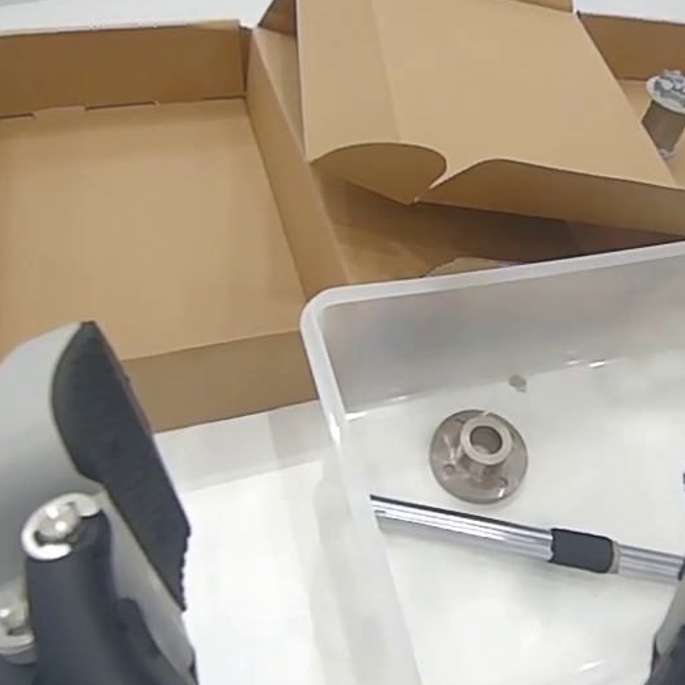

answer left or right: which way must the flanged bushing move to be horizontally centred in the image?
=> left
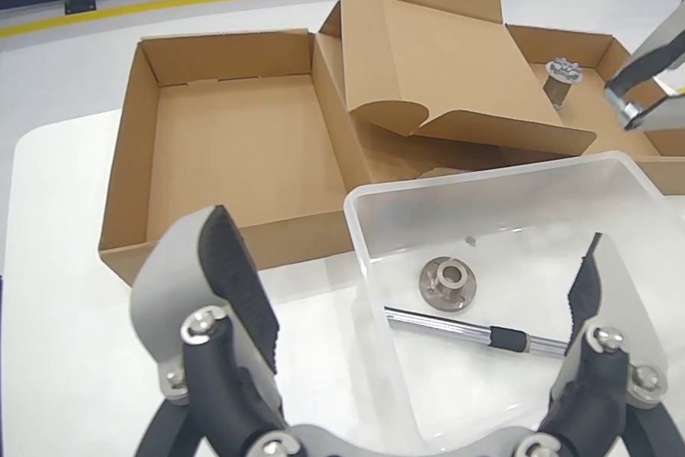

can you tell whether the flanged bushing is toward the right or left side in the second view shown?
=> right
